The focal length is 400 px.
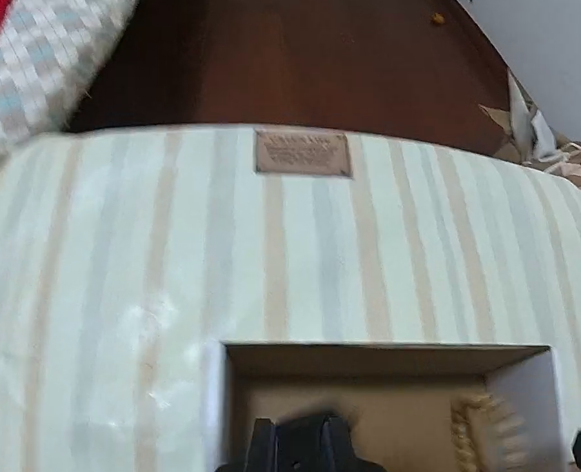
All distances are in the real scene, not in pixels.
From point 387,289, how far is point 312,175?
104 millimetres

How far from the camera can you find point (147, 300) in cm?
24.1

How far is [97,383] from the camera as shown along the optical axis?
0.691ft

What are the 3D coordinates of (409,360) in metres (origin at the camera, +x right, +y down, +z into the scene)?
(0.063, 0.063, 0.192)

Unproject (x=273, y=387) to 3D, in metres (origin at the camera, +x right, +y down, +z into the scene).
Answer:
(-0.010, 0.088, 0.218)

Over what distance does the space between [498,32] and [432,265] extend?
1.396 m

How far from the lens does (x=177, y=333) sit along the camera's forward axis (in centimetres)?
23.2

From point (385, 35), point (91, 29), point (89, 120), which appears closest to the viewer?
point (91, 29)

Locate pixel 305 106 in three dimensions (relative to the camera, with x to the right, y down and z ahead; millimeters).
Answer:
(38, -349, 1019)

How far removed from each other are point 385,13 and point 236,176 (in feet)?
4.764

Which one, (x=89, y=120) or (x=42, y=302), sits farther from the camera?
(x=89, y=120)

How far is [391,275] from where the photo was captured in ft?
0.874

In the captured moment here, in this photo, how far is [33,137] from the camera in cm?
33.4

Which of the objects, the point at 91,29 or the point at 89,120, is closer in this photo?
the point at 91,29

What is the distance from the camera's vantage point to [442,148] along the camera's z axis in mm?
336

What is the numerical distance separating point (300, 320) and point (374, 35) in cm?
132.3

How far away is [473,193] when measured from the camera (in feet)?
1.029

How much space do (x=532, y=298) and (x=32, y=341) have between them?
1.220 feet

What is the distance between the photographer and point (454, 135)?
1.042 meters

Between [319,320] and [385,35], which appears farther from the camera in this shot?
[385,35]

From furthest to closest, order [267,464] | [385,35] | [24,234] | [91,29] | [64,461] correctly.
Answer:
[385,35], [91,29], [24,234], [64,461], [267,464]

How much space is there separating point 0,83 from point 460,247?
48.3 centimetres

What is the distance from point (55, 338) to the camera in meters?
0.222
